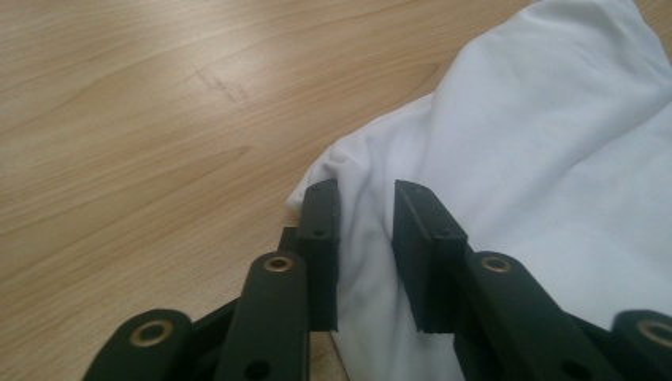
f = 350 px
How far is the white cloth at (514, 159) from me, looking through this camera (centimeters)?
12.0 cm
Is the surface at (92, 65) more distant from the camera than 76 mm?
Yes
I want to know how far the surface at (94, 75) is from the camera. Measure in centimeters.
14.5 cm
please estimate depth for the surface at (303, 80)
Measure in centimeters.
15.2 cm
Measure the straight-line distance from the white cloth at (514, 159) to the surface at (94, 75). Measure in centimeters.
17.1 cm
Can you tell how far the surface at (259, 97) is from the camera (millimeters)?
144 mm
